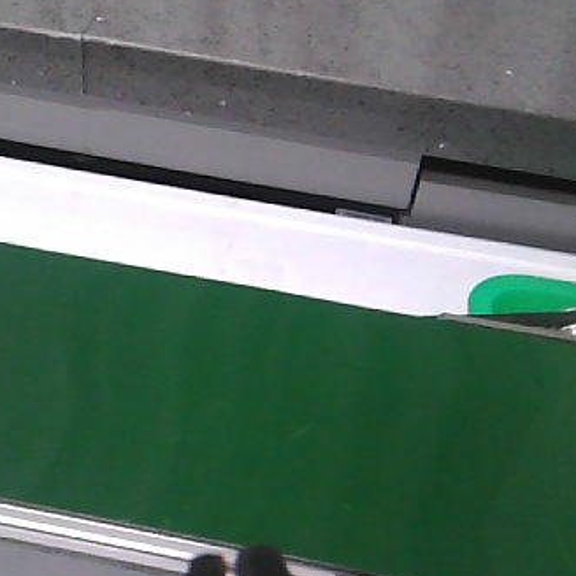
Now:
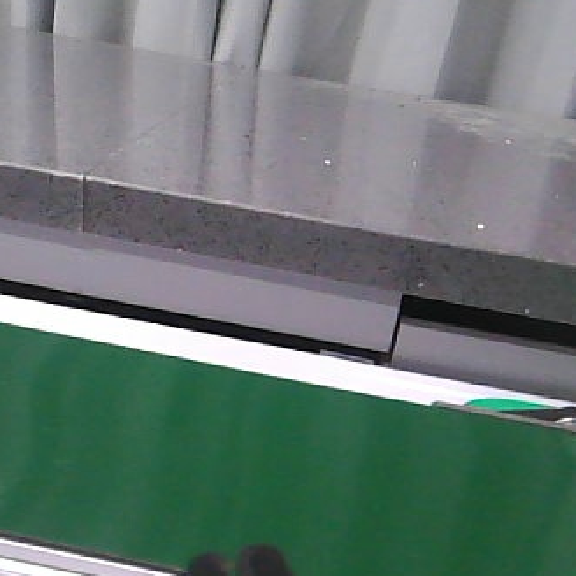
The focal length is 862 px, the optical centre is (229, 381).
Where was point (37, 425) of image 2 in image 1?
[53, 371]
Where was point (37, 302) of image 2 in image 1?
[44, 166]
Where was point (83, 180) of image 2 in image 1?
[81, 40]
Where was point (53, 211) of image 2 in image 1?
[52, 74]
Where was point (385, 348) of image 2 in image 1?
[404, 205]
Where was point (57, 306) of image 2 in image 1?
[65, 169]
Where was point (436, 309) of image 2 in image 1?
[458, 167]
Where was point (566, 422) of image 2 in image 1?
[572, 329]
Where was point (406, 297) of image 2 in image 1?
[426, 158]
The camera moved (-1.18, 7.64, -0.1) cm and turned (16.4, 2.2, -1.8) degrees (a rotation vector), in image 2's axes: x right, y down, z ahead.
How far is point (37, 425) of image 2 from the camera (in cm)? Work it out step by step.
Same point in image 1: (53, 371)
Lens distortion: small
Without the rotation = (53, 371) rotated by (-16.4, -2.2, 1.8) degrees = (7, 618)
Parallax in y = 618 - 425 = 193 px
Pixels from centre = 618 - 381 = 237 px
Depth = (focal length × move down - pixels from centre × move ahead) / parallax = (862 × 7.64 - 237 × (-0.1)) / 193 = (6585.68 - (-23.7)) / 193 = 6609.38 / 193 = 34.2 cm
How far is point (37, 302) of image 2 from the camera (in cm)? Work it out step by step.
Same point in image 1: (44, 166)
Lens distortion: small
Without the rotation = (44, 166) rotated by (-16.4, -2.2, 1.8) degrees = (18, 410)
Parallax in y = 410 - 302 = 108 px
Pixels from centre = 410 - 381 = 29 px
Depth = (focal length × move down - pixels from centre × move ahead) / parallax = (862 × 7.64 - 29 × (-0.1)) / 108 = (6585.68 - (-2.9)) / 108 = 6588.58 / 108 = 61.0 cm
